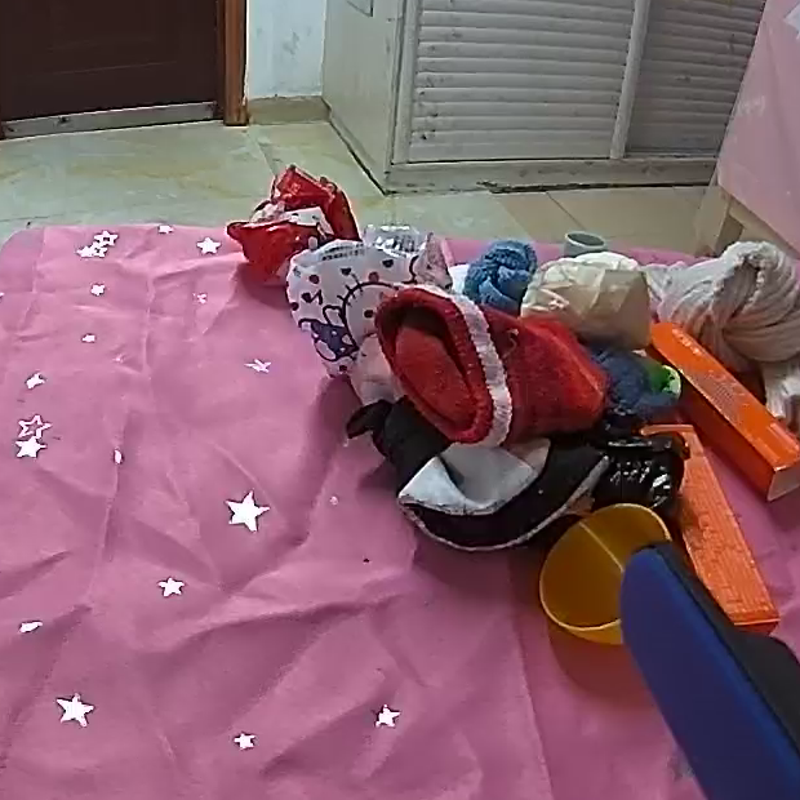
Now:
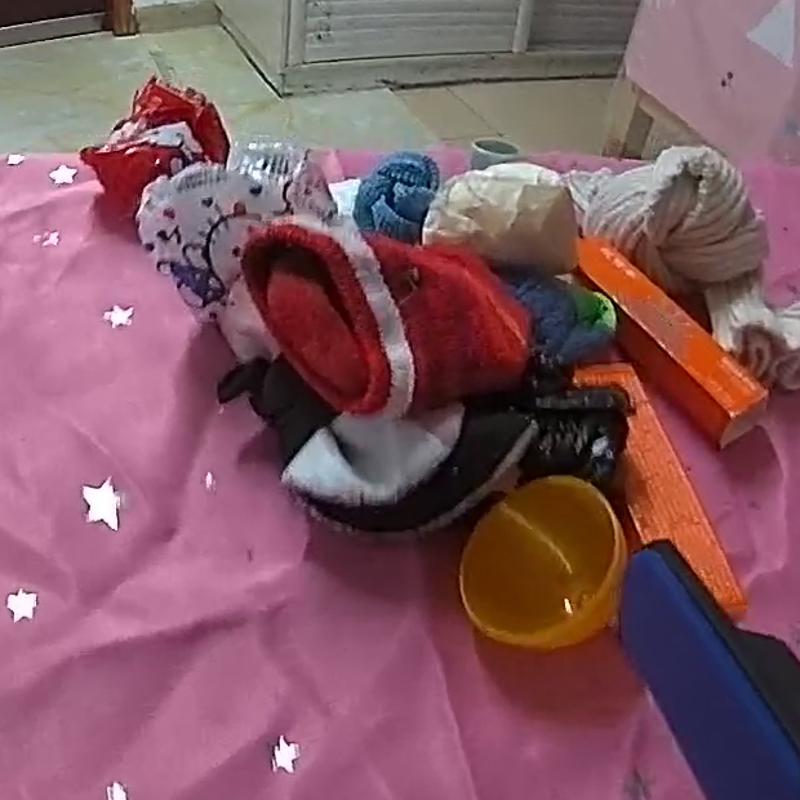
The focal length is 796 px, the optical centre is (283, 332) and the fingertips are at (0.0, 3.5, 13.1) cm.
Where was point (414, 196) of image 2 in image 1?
[516, 278]
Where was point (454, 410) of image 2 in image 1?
[542, 444]
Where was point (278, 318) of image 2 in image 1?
[403, 364]
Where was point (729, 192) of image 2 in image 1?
[784, 281]
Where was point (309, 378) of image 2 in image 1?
[426, 413]
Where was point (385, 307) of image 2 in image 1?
[491, 358]
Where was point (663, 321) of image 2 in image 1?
[722, 391]
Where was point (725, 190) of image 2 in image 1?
[780, 279]
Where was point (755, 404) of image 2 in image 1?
[798, 462]
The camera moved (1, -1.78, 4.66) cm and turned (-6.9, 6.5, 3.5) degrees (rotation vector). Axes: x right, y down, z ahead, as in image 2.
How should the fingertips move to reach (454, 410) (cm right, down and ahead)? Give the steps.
In image 1: (542, 444)
Lens distortion: small
Corrected for the turn = (542, 444) rotated by (6.9, -6.5, -3.5) degrees = (447, 333)
Shift in y = 333 − 410 = -77 px
Pixels from centre = 333 − 332 = 1 px
Depth = (focal length × move down − pixels from centre × move ahead) ÷ shift = (796 × (-1.78) − 1 × 4.66) ÷ (-77) = (-1416.88 − 4.66) ÷ (-77) = -1421.54 ÷ (-77) = 18.5 cm
Right of the camera = (x − centre x) × depth ÷ focal length = (454 − 283) × 18.5 ÷ 796 = 4.0 cm
Down from the camera = (y − centre y) × depth ÷ focal length = (410 − 332) × 18.5 ÷ 796 = 1.8 cm
Offset = (right, down, depth) − fingertips = (4.0, 1.8, 18.5) − (0.0, 3.5, 13.1) = (4.0, -1.7, 5.4) cm
Between the fingers? no
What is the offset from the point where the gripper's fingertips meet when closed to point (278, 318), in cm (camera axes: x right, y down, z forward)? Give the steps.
In image 1: (403, 364)
Lens distortion: small
Corrected for the turn = (403, 364) rotated by (6.9, -6.5, -3.5) degrees = (311, 264)
Shift in y = 264 − 318 = -54 px
Pixels from centre = 264 − 332 = -68 px
Depth = (focal length × move down − pixels from centre × move ahead) ÷ shift = (796 × (-1.78) − (-68) × 4.66) ÷ (-54) = (-1416.88 − (-316.88)) ÷ (-54) = -1100 ÷ (-54) = 20.4 cm
Right of the camera = (x − centre x) × depth ÷ focal length = (278 − 283) × 20.4 ÷ 796 = -0.1 cm
Down from the camera = (y − centre y) × depth ÷ focal length = (318 − 332) × 20.4 ÷ 796 = -0.4 cm
Offset = (right, down, depth) − fingertips = (-0.1, -0.4, 20.4) − (0.0, 3.5, 13.1) = (-0.1, -3.9, 7.3) cm
Between the fingers? no
